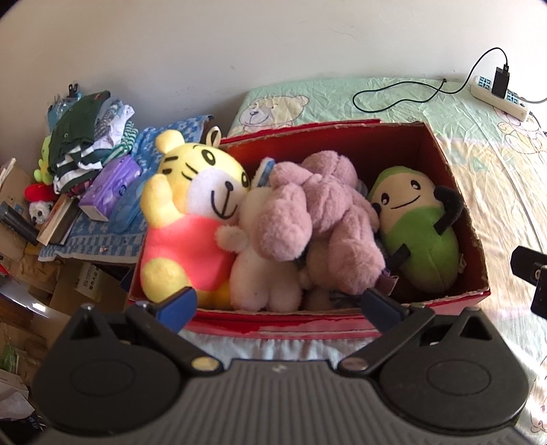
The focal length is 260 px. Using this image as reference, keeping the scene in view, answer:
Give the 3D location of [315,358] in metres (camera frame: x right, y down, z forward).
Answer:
(0.036, 0.140, 0.247)

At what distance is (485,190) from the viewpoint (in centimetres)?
30.3

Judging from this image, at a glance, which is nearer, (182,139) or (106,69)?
(182,139)

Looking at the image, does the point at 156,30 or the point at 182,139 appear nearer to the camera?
the point at 182,139

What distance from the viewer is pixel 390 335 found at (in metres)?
0.072

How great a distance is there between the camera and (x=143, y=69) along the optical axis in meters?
0.541

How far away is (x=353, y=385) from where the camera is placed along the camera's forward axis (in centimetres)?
5.0

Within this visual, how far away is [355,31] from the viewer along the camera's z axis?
0.437m

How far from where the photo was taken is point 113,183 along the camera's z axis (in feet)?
1.520

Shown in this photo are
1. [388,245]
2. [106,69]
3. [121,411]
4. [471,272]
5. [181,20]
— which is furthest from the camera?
[106,69]

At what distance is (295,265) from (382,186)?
0.109m

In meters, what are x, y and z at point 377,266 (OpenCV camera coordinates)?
(0.061, 0.025, 0.153)

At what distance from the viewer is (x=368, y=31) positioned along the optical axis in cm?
43.0

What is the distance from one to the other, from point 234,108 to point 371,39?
420mm

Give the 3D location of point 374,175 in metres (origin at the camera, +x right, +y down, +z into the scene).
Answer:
(0.114, -0.065, 0.296)

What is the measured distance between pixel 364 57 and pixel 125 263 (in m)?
0.689

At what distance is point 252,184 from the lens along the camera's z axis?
269mm

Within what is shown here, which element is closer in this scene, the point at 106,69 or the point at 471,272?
the point at 471,272

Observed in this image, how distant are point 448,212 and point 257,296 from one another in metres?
0.166

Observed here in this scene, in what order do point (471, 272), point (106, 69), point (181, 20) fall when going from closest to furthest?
point (471, 272)
point (181, 20)
point (106, 69)

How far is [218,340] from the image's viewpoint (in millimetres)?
279

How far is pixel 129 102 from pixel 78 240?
18.14 inches

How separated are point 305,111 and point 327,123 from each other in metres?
0.272
